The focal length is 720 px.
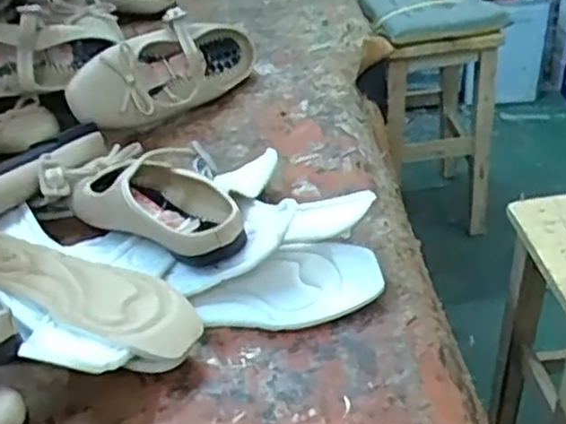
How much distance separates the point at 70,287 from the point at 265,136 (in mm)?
301

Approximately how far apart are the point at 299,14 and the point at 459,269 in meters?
0.823

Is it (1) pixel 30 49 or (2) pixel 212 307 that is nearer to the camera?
(2) pixel 212 307

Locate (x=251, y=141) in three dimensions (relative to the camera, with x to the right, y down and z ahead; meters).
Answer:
(-0.033, -0.074, 0.758)

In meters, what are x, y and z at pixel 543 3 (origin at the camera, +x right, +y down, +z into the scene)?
(0.789, -0.632, 2.221)

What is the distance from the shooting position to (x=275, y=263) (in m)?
0.562

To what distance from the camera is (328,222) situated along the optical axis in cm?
56.3

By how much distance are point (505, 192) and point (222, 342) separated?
1.521 m

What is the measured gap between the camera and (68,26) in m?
0.823

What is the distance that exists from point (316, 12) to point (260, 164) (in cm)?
43.8

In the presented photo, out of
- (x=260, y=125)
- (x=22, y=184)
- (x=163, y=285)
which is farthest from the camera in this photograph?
(x=260, y=125)

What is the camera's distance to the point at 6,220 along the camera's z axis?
2.054 feet

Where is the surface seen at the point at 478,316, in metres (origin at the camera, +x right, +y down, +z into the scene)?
(0.418, 0.224, 1.517)

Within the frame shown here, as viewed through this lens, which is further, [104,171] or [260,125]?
[260,125]

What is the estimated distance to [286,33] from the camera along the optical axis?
38.28 inches

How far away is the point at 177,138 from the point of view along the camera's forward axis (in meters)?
0.795

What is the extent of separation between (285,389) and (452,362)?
0.117 meters

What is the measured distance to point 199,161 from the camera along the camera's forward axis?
2.041ft

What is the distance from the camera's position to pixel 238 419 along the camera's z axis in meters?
0.463

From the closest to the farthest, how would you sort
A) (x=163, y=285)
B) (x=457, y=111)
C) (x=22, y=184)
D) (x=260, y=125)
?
(x=163, y=285)
(x=22, y=184)
(x=260, y=125)
(x=457, y=111)

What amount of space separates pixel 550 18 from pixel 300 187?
1.814 m

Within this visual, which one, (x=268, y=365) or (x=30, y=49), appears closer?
(x=268, y=365)

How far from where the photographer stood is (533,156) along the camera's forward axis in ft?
6.601
